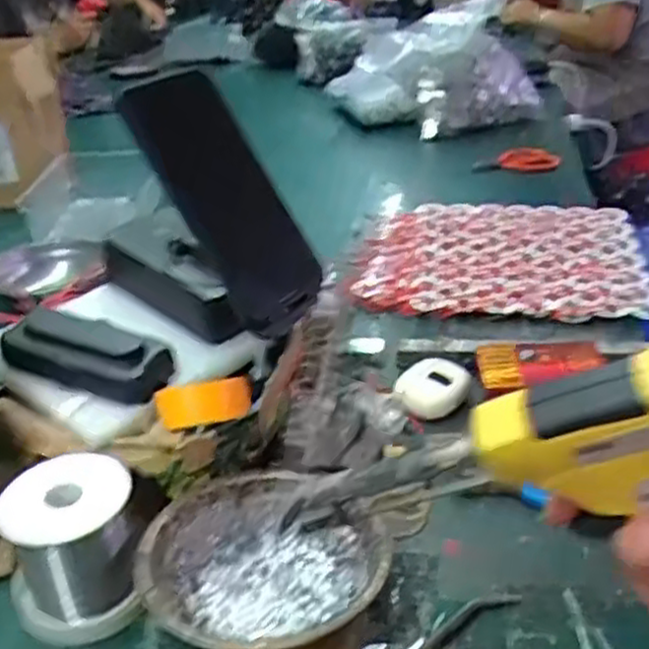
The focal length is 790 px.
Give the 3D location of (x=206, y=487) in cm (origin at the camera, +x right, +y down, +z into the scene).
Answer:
(-6.7, 9.3, 44.4)

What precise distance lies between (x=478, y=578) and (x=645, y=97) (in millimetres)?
2031

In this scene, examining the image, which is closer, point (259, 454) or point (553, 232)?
point (259, 454)

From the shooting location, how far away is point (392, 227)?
863mm

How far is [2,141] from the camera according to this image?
96.0 cm

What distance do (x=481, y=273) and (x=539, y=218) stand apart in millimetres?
120

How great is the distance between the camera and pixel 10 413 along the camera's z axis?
0.474 meters

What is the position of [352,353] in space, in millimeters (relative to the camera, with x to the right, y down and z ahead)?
(22, 23, 629)

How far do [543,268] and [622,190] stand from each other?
124.9 cm

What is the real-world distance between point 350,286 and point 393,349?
131mm

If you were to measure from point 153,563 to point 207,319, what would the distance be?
0.174 metres

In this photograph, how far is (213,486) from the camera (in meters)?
0.447

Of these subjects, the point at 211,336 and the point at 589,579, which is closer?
the point at 589,579

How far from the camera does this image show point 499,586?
0.425 meters

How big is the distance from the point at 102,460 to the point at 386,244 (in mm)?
466

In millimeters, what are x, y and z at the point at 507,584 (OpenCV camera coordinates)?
(99, 141, 427)

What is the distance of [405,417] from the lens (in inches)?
21.38

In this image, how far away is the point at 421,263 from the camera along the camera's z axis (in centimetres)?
76.1

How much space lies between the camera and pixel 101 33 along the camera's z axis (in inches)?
82.52

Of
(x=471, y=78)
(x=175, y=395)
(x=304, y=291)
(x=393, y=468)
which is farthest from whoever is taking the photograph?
(x=471, y=78)

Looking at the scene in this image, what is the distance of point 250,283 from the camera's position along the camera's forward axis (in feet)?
1.617

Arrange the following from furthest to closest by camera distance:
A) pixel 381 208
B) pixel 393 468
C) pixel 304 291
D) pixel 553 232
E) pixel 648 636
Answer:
pixel 381 208
pixel 553 232
pixel 304 291
pixel 648 636
pixel 393 468

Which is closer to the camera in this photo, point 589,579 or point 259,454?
point 589,579
